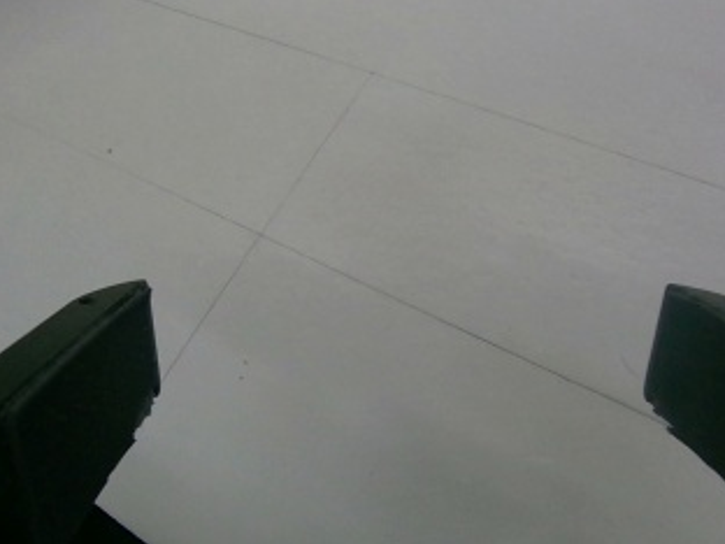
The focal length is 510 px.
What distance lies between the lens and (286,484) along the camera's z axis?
16.2cm

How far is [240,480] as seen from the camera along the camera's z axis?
163 millimetres

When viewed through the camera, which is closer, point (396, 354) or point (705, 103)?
point (396, 354)

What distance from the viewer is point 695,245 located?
182 mm

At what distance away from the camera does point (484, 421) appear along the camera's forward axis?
164 millimetres

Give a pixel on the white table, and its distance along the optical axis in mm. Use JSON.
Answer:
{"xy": [465, 170], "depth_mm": 203}

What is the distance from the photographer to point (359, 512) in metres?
0.157

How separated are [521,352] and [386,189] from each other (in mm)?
81

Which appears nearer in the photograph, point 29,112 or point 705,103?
point 705,103

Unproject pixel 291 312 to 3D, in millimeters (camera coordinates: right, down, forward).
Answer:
(-26, 15, 185)

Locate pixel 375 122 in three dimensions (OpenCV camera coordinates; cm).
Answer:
(0.5, -6.4, 21.7)

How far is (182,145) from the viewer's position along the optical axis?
0.728 ft

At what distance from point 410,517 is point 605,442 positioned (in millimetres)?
65

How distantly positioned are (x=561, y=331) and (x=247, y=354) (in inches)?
4.32

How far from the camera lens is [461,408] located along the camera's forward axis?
16.7cm

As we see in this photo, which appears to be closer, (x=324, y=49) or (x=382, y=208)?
(x=382, y=208)

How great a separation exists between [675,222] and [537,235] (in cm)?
5.0

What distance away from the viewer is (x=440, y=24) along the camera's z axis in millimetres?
238
